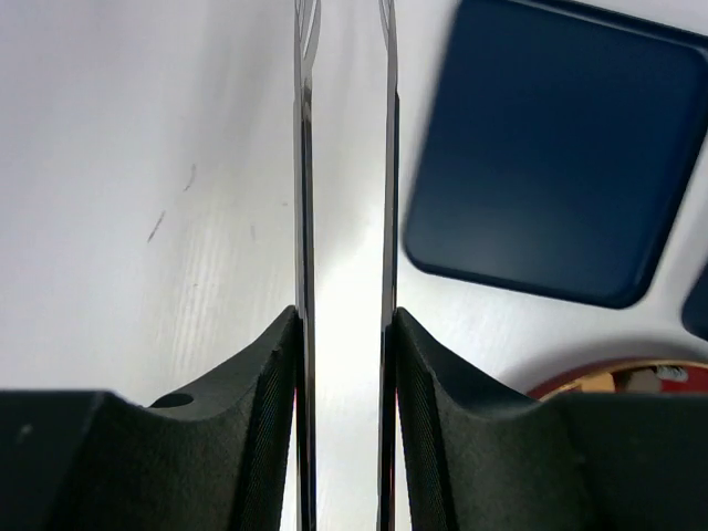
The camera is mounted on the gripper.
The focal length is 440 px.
Q1. How far is the lid located at (x=553, y=156) away from the spot at pixel (x=127, y=27)?
[A] 29.1 centimetres
[B] 7.3 centimetres
[C] 14.6 centimetres
[D] 3.6 centimetres
A1. A

Q2. How far is the spot at pixel (x=277, y=413) away from the spot at pixel (x=462, y=285)?
[A] 23.9 centimetres
[B] 96.9 centimetres
[C] 38.1 centimetres
[D] 60.8 centimetres
A2. A

Q3. How far is the spot at pixel (x=676, y=185) away from the spot at pixel (x=210, y=100)?
[A] 19.1 centimetres
[B] 33.1 centimetres
A3. B

